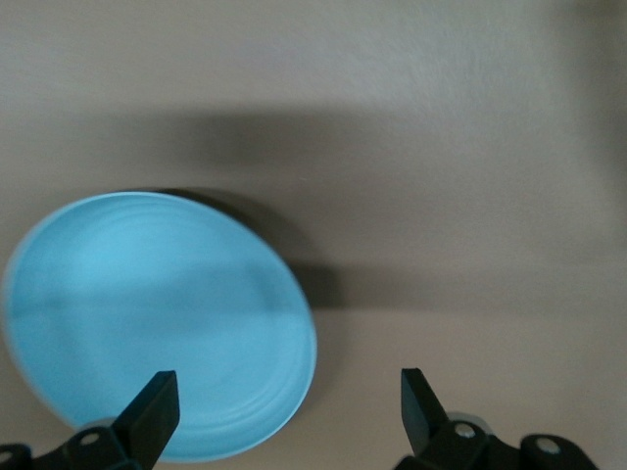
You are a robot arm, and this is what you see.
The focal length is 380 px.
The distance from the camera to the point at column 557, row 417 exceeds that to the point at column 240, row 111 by 56 millimeters.
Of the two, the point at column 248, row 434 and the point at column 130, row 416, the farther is the point at column 248, row 434.
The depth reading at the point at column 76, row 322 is 262 millimeters.
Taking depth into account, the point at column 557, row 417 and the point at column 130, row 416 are 288 millimeters apart.
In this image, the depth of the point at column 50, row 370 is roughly 266 millimeters.
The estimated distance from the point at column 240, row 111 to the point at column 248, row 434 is 222 millimeters.
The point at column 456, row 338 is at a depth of 253 millimeters.
